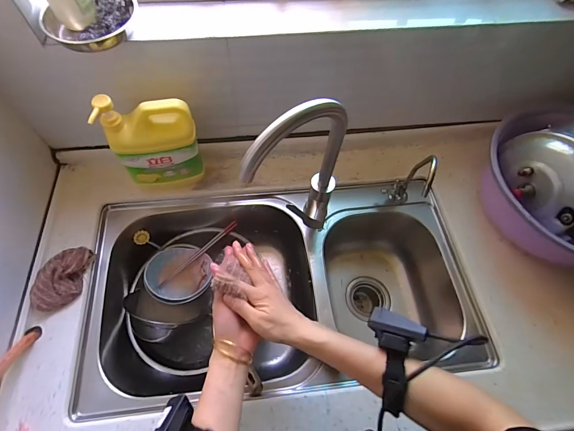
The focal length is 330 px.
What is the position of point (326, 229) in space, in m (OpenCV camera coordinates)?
(0.084, 0.029, 0.720)

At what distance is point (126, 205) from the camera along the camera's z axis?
0.70 metres

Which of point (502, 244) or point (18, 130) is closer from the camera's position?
point (18, 130)

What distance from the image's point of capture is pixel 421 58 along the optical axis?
0.79m

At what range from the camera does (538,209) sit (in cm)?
61.3

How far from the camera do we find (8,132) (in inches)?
21.69

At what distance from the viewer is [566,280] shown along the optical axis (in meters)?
0.66

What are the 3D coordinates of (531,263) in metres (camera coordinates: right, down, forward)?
(0.480, 0.093, 0.674)

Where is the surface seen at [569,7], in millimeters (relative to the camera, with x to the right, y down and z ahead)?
(494, -365, 578)

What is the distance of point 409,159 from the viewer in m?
0.78

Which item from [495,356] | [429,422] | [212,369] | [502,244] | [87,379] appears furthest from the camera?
[502,244]

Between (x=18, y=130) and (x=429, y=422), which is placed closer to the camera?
(x=429, y=422)

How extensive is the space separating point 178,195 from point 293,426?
1.571 ft

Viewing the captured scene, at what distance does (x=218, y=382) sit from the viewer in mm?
414

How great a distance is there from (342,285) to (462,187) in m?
0.35

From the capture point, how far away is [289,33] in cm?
56.7

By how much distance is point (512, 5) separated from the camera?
0.61 m

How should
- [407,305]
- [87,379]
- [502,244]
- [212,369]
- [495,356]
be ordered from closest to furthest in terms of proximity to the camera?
[212,369] < [87,379] < [495,356] < [502,244] < [407,305]

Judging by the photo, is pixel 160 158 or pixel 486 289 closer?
pixel 160 158

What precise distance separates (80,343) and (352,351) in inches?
18.43

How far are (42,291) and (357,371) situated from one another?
530 millimetres

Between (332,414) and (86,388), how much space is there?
0.41 m

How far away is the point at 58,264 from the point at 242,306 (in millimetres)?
374
